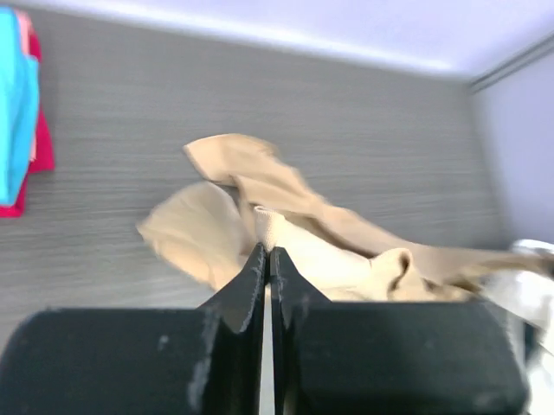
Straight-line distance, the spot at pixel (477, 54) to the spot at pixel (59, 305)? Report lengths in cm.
around 86.4 cm
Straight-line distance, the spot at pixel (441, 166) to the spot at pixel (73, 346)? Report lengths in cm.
around 74.5 cm
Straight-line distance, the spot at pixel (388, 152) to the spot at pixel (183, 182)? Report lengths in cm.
around 38.0 cm
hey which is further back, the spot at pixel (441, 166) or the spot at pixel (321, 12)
the spot at pixel (441, 166)
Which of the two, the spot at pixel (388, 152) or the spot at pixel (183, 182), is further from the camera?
the spot at pixel (388, 152)
